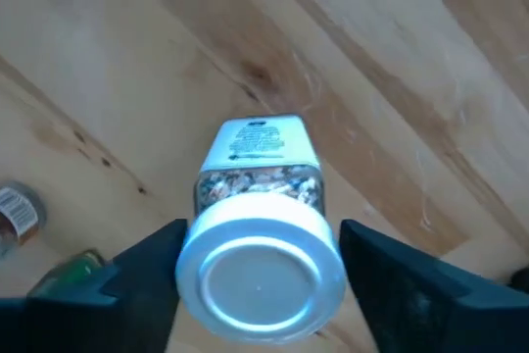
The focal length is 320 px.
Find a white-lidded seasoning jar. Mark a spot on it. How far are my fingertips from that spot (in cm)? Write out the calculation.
Where the fingertips would meet: at (267, 231), depth ≈ 10.9 cm
White-lidded seasoning jar: at (262, 273), depth ≈ 7.9 cm
Ahead = object depth − fingertip depth = 7.9 − 10.9 = -3.0 cm
Right of the fingertips ≈ -0.4 cm
Down from the fingertips ≈ 0.5 cm
Distance = √(ahead² + right² + down²) = √((-3.0)² + (-0.4)² + 0.5²) = 3.1 cm
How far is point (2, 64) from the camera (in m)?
0.174
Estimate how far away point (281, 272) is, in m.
0.079
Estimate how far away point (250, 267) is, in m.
0.079
